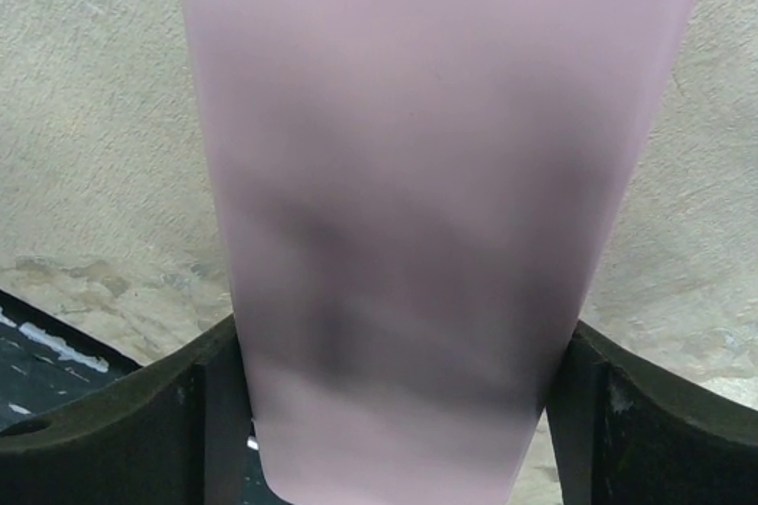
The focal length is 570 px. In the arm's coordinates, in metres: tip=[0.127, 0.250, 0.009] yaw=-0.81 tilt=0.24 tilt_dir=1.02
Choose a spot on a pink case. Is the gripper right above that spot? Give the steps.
Pink case: pixel (432, 79)
Going straight down, the gripper lands at: (400, 317)
Error right in the image ≈ 0.007 m
Error up in the image ≈ 0.074 m
Image right, in the arm's axes = (cos(yaw), sin(yaw)) = (cos(-0.81), sin(-0.81)) = (0.689, -0.724)
Image up, in the arm's axes = (-sin(yaw), cos(yaw)) = (0.724, 0.689)
Move = error right · image right + error up · image up = 0.007 · (0.689, -0.724) + 0.074 · (0.724, 0.689) = (0.058, 0.046) m
New position = tip + move = (0.127, 0.250) + (0.058, 0.046) = (0.185, 0.296) m
Length of the move = √(0.058² + 0.046²) = 0.074 m
Lined up (within 0.02 m)? 0.074 ≥ 0.02, so no
